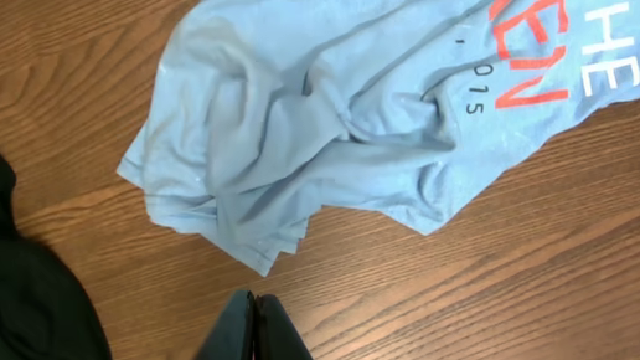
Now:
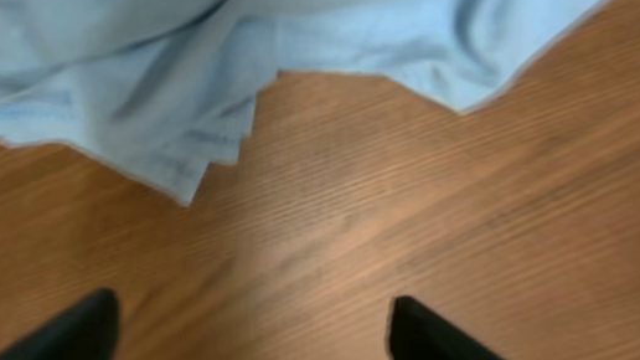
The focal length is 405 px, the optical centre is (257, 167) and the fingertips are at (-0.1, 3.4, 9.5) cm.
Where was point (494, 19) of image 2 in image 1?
[436, 186]
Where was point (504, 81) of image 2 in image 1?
[448, 219]
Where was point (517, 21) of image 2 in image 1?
[448, 189]
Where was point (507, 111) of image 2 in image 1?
[454, 236]
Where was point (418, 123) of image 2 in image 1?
[402, 240]
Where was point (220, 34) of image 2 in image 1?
[295, 186]
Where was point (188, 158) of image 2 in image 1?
[268, 248]
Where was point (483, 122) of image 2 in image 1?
[440, 242]
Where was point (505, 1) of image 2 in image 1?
[441, 178]
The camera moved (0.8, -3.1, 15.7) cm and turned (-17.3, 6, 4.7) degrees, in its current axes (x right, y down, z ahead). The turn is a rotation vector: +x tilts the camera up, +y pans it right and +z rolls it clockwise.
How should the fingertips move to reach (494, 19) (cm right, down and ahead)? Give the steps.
In image 1: (436, 186)
Lens distortion: small
Corrected for the turn = (436, 186) rotated by (17.3, -6, -4.7) degrees = (389, 50)
Disparity in x = 389 − 494 = -105 px
Pixels from centre = 389 − 257 = 132 px
Depth = (focal length × move right − pixels from centre × move ahead) ÷ disparity = (405 × 0.8 − 132 × 15.7) ÷ (-105) = (324 − 2072.4) ÷ (-105) = -1748.4 ÷ (-105) = 16.7 cm
Right of the camera ≈ 9.9 cm
Down from the camera ≈ -6.2 cm
Offset = (right, down, depth) − fingertips = (9.9, -6.2, 16.7) − (-0.1, 3.4, 9.5) = (10.0, -9.6, 7.2) cm
Between the fingers? no
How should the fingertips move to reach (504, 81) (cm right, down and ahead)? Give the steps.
In image 1: (448, 219)
Lens distortion: small
Corrected for the turn = (448, 219) rotated by (17.3, -6, -4.7) degrees = (399, 82)
Disparity in x = 399 − 504 = -105 px
Pixels from centre = 399 − 257 = 142 px
Depth = (focal length × move right − pixels from centre × move ahead) ÷ disparity = (405 × 0.8 − 142 × 15.7) ÷ (-105) = (324 − 2229.4) ÷ (-105) = -1905.4 ÷ (-105) = 18.1 cm
Right of the camera = (x − centre x) × depth ÷ focal length = (504 − 257) × 18.1 ÷ 405 = 11.0 cm
Down from the camera = (y − centre y) × depth ÷ focal length = (81 − 167) × 18.1 ÷ 405 = -3.8 cm
Offset = (right, down, depth) − fingertips = (11.0, -3.8, 18.1) − (-0.1, 3.4, 9.5) = (11.1, -7.2, 8.6) cm
Between the fingers? no
